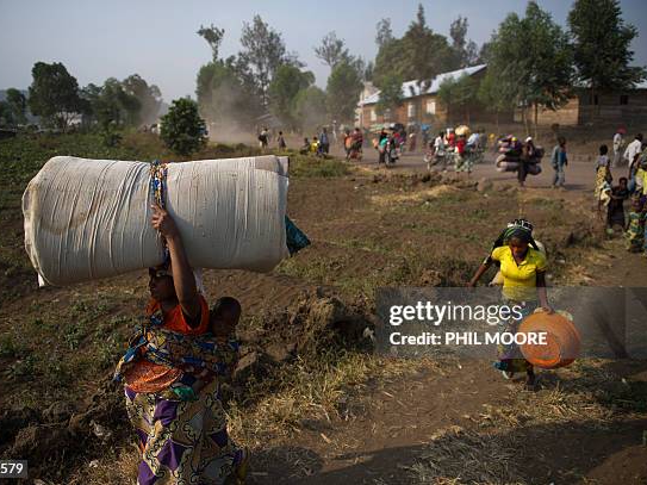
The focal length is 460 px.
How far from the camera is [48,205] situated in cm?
207

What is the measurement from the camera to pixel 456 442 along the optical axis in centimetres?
333

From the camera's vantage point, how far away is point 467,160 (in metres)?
16.8

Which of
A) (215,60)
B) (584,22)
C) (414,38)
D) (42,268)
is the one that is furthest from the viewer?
(215,60)

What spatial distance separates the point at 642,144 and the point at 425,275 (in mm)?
10543

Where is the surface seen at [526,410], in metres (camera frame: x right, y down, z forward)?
(1.62, 1.35, 3.73)

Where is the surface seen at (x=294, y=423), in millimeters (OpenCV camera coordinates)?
(-217, 1370, 3462)

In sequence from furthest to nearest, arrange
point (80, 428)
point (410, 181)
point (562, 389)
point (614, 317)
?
1. point (410, 181)
2. point (614, 317)
3. point (562, 389)
4. point (80, 428)

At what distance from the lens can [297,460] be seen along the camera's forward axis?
3138 millimetres

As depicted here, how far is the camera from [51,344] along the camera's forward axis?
4863 mm

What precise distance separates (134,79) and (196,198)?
245ft

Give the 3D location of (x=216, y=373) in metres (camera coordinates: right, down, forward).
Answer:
(-0.58, 0.70, 2.45)

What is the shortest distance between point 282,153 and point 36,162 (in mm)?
10783

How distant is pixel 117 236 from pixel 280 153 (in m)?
21.2

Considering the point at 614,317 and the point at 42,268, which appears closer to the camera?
the point at 42,268

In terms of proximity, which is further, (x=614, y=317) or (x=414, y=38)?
(x=414, y=38)

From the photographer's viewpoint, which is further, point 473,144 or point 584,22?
point 584,22

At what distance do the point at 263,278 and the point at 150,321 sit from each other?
163 inches

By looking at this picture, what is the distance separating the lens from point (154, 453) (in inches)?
90.7

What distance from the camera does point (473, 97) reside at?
117ft

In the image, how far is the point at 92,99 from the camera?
50.5 meters

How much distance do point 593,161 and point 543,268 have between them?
1947 cm

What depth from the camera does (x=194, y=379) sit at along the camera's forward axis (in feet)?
7.77
